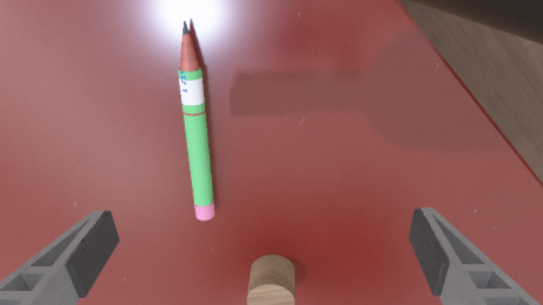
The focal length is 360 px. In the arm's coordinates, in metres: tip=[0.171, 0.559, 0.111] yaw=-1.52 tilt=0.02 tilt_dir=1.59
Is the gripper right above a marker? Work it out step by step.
Marker: at (196, 127)
Spot straight below the gripper: (276, 114)
Error right in the picture ≈ -0.047 m
Error up in the picture ≈ -0.003 m
Picture right, in the arm's axes = (cos(yaw), sin(yaw)) = (cos(-1.52), sin(-1.52)) = (0.051, -0.999)
Picture up, in the arm's axes = (-sin(yaw), cos(yaw)) = (0.999, 0.051)
Move = error right × picture right + error up × picture up = -0.047 × (0.051, -0.999) + (-0.003) × (0.999, 0.051) = (-0.005, 0.047) m
New position = tip + move = (0.171, 0.559) + (-0.005, 0.047) = (0.166, 0.606) m
Length of the move = √((-0.005)² + 0.047²) = 0.047 m
Lined up (within 0.02 m)? 0.047 ≥ 0.02, so no
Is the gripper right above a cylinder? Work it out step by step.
Cylinder: at (272, 286)
Spot straight below the gripper: (276, 114)
Error right in the picture ≈ -0.005 m
Error up in the picture ≈ -0.118 m
Picture right, in the arm's axes = (cos(yaw), sin(yaw)) = (cos(-1.52), sin(-1.52)) = (0.051, -0.999)
Picture up, in the arm's axes = (-sin(yaw), cos(yaw)) = (0.999, 0.051)
Move = error right × picture right + error up × picture up = -0.005 × (0.051, -0.999) + (-0.118) × (0.999, 0.051) = (-0.118, -0.001) m
New position = tip + move = (0.171, 0.559) + (-0.118, -0.001) = (0.053, 0.558) m
Length of the move = √((-0.118)² + (-0.001)²) = 0.118 m
Lined up (within 0.02 m)? 0.118 ≥ 0.02, so no
